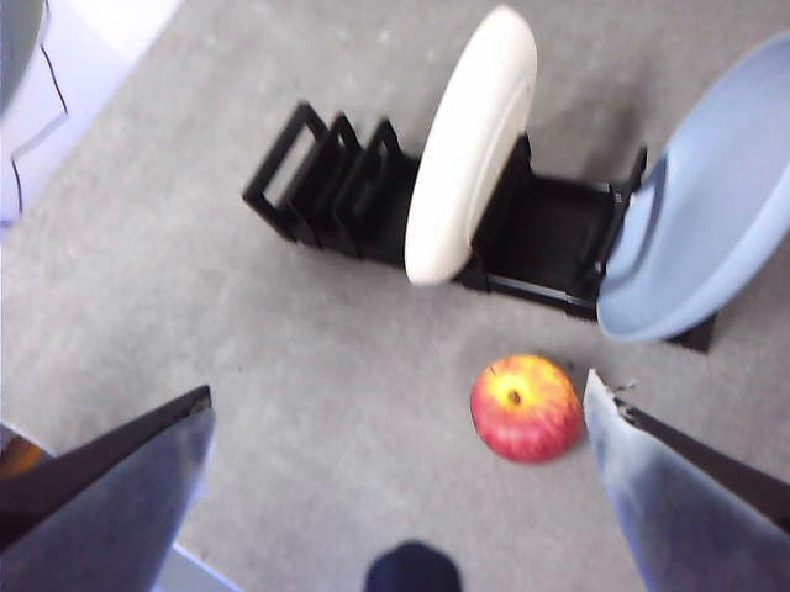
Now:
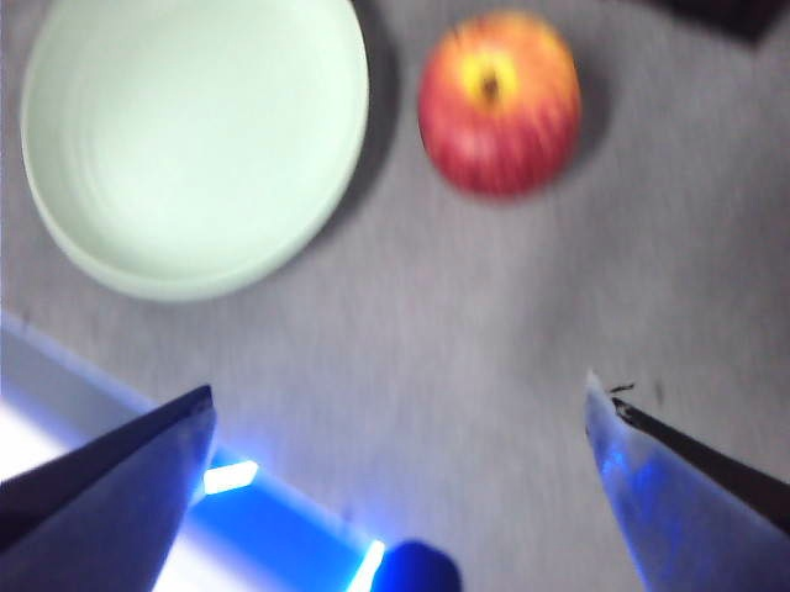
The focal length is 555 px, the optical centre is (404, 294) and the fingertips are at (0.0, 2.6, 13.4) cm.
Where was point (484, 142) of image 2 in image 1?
[512, 431]
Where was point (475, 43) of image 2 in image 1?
[503, 374]
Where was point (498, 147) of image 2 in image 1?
[521, 433]
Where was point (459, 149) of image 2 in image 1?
[497, 434]
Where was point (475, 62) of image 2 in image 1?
[504, 384]
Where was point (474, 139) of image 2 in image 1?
[505, 429]
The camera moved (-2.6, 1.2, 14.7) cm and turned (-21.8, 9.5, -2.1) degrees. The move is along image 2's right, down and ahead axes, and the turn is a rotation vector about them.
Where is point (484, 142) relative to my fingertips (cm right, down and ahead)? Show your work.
In image 1: (512, 431)
Lens distortion: small
Without the rotation = (512, 431) rotated by (21.8, -9.5, 2.1) degrees = (415, 218)
Shift in y = 218 - 142 = 76 px
Pixels from centre = 218 - 294 = -76 px
Depth = (focal length * move down - pixels from centre * move ahead) / shift = (555 * 1.2 - (-76) * 14.7) / 76 = (666 - (-1117.2)) / 76 = 1783.2 / 76 = 23.5 cm
Right of the camera = (x - centre x) * depth / focal length = (484 - 404) * 23.5 / 555 = 3.4 cm
Down from the camera = (y - centre y) * depth / focal length = (142 - 294) * 23.5 / 555 = -6.4 cm
Offset = (right, down, depth) - fingertips = (3.4, -6.4, 23.5) - (0.0, 2.6, 13.4) = (3.4, -9.0, 10.1) cm
Between the fingers? no
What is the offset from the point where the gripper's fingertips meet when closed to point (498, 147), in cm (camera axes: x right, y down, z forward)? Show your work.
In image 1: (521, 433)
Lens distortion: small
Without the rotation = (521, 433) rotated by (21.8, -9.5, 2.1) degrees = (424, 220)
Shift in x = 424 - 498 = -74 px
Pixels from centre = 424 - 404 = 20 px
Depth = (focal length * move right - pixels from centre * move ahead) / shift = (555 * (-2.6) - 20 * 14.7) / (-74) = (-1443 - 294) / (-74) = -1737 / (-74) = 23.5 cm
Right of the camera = (x - centre x) * depth / focal length = (498 - 404) * 23.5 / 555 = 4.0 cm
Down from the camera = (y - centre y) * depth / focal length = (147 - 294) * 23.5 / 555 = -6.2 cm
Offset = (right, down, depth) - fingertips = (4.0, -6.2, 23.5) - (0.0, 2.6, 13.4) = (4.0, -8.8, 10.1) cm
Between the fingers? no
